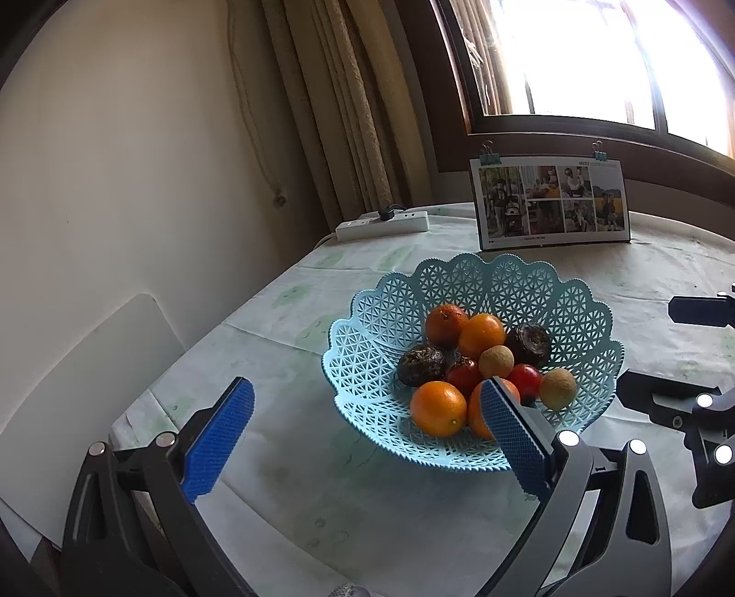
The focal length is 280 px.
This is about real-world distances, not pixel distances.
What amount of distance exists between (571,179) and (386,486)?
471 millimetres

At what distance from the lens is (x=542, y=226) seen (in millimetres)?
360

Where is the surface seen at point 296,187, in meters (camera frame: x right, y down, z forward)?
(-0.222, -0.369, 0.848)

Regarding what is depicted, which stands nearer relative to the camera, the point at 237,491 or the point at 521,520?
the point at 521,520

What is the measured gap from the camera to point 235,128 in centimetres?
63.2

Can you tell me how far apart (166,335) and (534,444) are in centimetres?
71.9

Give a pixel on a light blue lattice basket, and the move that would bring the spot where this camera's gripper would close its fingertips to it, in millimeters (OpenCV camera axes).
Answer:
[381,340], offset (15, 0, 115)

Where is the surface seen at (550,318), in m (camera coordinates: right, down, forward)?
(0.163, 0.016, 0.210)

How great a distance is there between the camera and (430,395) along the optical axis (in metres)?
0.17

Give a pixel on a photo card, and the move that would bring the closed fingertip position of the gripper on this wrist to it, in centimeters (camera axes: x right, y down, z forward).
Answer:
(554, 202), offset (29.2, -18.6, 21.4)

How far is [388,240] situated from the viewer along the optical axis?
0.52m

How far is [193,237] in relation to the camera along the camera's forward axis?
0.60m

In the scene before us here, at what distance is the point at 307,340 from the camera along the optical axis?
30.9cm

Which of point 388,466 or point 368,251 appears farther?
point 368,251

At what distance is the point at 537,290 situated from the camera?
0.23m

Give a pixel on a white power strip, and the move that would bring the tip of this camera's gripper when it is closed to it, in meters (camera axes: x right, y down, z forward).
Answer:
(384,224), offset (0.038, -0.184, 0.404)

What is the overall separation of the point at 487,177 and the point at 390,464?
391 millimetres

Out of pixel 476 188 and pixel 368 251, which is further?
pixel 368 251

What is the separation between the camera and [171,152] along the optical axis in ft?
1.63

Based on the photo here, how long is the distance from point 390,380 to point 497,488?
119mm
